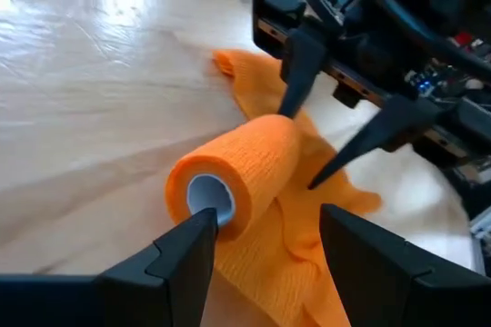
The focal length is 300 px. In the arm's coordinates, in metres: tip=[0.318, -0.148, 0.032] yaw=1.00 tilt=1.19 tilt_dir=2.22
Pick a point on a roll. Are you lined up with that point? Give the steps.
Roll: pixel (245, 163)
Going straight down, the gripper lands at: (253, 223)
Offset right in the picture ≈ -0.010 m
Offset up in the picture ≈ 0.020 m
Picture right, in the arm's axes = (cos(yaw), sin(yaw)) = (cos(1.00), sin(1.00)) = (0.540, 0.841)
Picture up, in the arm's axes = (-sin(yaw), cos(yaw)) = (-0.841, 0.540)
Move = offset right * picture right + offset up * picture up = -0.010 * (0.540, 0.841) + 0.020 * (-0.841, 0.540) = (-0.022, 0.002) m
New position = tip + move = (0.318, -0.148) + (-0.022, 0.002) = (0.296, -0.146) m
Distance to move = sqrt((-0.022)^2 + 0.002^2) = 0.022 m
Lined up (within 0.02 m)? 0.022 >= 0.02, so no
